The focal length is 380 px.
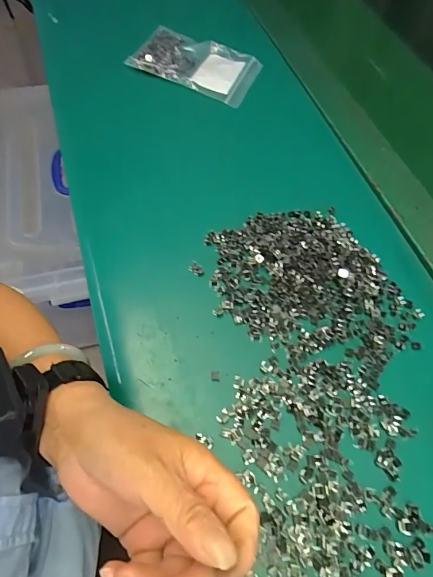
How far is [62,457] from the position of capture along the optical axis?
0.759 feet

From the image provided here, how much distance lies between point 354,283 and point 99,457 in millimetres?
246

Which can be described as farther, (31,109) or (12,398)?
(31,109)

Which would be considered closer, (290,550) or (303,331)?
(290,550)

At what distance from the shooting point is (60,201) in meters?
0.870

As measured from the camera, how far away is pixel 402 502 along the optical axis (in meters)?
0.263

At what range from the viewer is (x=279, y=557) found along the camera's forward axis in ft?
0.794

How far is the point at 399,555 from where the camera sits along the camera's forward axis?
0.810ft

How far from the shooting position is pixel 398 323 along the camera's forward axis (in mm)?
330

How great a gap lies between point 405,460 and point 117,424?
20.5 cm

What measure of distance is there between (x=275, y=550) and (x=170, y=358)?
14.6cm

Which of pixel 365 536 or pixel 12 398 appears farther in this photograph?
pixel 365 536

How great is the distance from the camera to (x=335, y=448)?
27.6cm

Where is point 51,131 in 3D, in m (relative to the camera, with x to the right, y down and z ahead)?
(-0.365, -0.350, 0.852)

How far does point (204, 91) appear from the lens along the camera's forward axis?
1.530 ft

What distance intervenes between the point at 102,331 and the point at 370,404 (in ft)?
0.713

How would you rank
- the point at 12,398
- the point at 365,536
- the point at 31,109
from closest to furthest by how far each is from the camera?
the point at 12,398 → the point at 365,536 → the point at 31,109

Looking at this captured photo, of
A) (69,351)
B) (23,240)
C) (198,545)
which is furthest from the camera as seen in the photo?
(23,240)

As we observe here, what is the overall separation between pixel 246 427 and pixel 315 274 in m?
0.145

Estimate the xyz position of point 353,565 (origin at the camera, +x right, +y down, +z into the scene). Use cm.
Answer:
(8.7, 17.5, 24.2)

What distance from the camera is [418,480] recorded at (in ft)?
0.885

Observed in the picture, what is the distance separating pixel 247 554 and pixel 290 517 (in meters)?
0.065

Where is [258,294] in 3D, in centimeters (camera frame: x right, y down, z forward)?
(3.6, 0.5, 33.2)
